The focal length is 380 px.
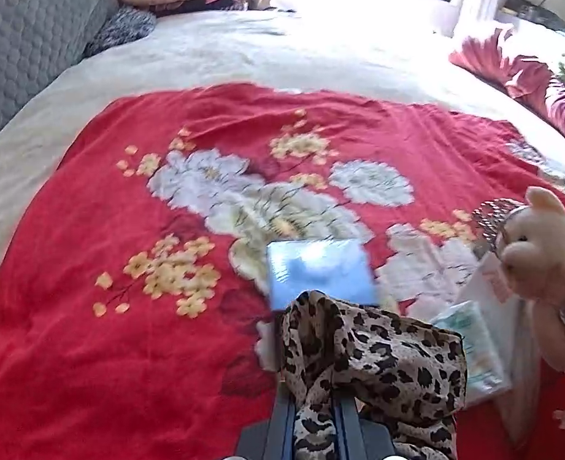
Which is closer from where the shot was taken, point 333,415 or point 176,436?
point 333,415

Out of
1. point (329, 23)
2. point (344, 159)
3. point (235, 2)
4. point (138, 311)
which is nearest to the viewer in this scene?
point (138, 311)

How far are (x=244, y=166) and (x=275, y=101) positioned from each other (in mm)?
183

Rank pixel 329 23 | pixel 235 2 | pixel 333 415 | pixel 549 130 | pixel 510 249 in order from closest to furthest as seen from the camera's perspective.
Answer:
1. pixel 333 415
2. pixel 510 249
3. pixel 549 130
4. pixel 329 23
5. pixel 235 2

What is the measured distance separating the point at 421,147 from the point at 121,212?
449mm

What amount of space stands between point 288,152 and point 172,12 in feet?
4.83

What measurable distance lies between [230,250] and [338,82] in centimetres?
57.0

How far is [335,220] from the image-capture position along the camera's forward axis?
0.41 m

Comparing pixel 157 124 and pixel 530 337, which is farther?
pixel 157 124

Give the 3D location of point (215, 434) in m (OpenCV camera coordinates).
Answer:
(-0.049, 0.136, 0.226)

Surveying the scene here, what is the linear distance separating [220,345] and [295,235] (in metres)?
0.15

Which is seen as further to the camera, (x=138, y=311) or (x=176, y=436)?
(x=138, y=311)

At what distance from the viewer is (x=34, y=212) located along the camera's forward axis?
371 mm

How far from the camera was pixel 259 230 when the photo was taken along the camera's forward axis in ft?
1.26

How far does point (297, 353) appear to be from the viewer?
0.352 feet

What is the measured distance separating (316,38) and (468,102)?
0.59 m

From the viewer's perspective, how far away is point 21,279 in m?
0.31

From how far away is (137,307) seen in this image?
297 millimetres

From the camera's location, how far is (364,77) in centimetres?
84.0

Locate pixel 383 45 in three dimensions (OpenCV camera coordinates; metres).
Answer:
(0.334, -0.663, 1.186)

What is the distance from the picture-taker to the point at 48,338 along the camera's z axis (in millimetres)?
256

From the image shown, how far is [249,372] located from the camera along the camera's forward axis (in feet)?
0.88

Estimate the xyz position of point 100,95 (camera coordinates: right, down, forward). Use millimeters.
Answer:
(-377, -291, 686)
